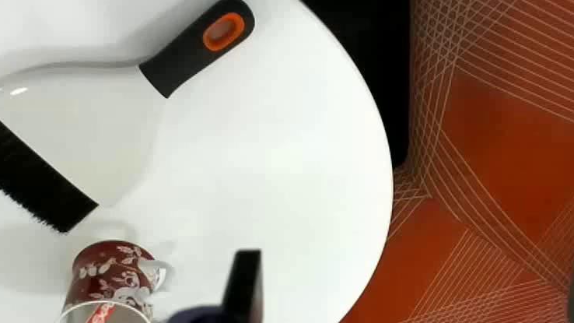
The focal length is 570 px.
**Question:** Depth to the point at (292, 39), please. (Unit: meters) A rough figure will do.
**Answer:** 0.51 meters

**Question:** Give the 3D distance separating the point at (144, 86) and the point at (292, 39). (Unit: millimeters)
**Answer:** 135 millimeters

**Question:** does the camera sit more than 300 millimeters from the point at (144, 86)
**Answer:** yep

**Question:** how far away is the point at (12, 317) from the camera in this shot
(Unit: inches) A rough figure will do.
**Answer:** 25 inches

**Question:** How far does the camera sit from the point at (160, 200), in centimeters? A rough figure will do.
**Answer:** 58 centimeters

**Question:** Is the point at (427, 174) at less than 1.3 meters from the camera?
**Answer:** yep

